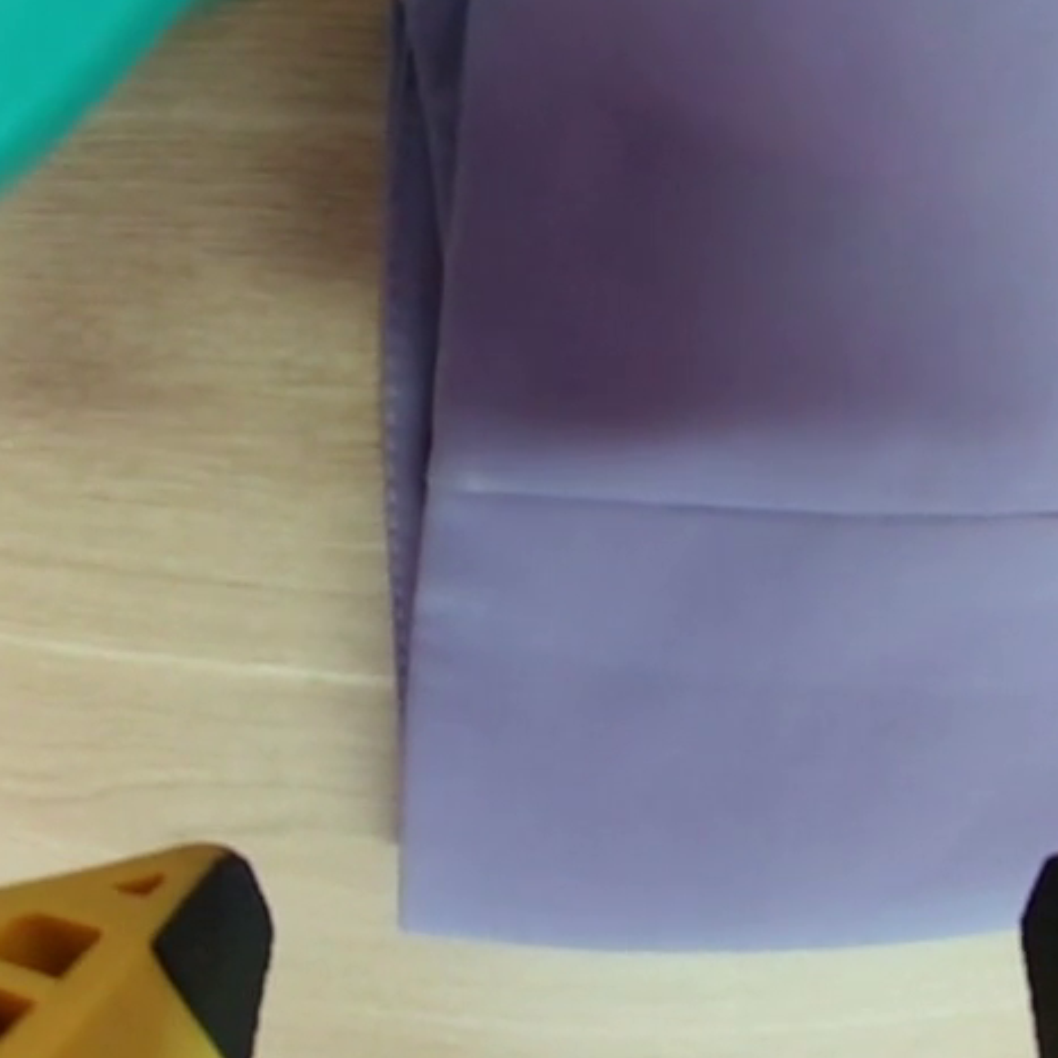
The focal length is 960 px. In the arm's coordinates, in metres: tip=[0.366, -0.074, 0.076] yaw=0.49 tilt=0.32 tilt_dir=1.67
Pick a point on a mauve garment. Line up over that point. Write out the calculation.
Mauve garment: pixel (961, 316)
Where the gripper would land: (602, 689)
Gap right in the picture: about 0.055 m
Gap up in the picture: about 0.058 m
Picture right, in the arm's axes = (cos(yaw), sin(yaw)) = (cos(0.49), sin(0.49)) = (0.882, 0.471)
Picture up, in the arm's axes = (-sin(yaw), cos(yaw)) = (-0.471, 0.882)
Move = gap right * picture right + gap up * picture up = 0.055 * (0.882, 0.471) + 0.058 * (-0.471, 0.882) = (0.021, 0.077) m
New position = tip + move = (0.366, -0.074) + (0.021, 0.077) = (0.387, 0.003) m
Distance to move = sqrt(0.021^2 + 0.077^2) = 0.080 m
Lined up already (within 0.02 m)? 0.080 >= 0.02, so no
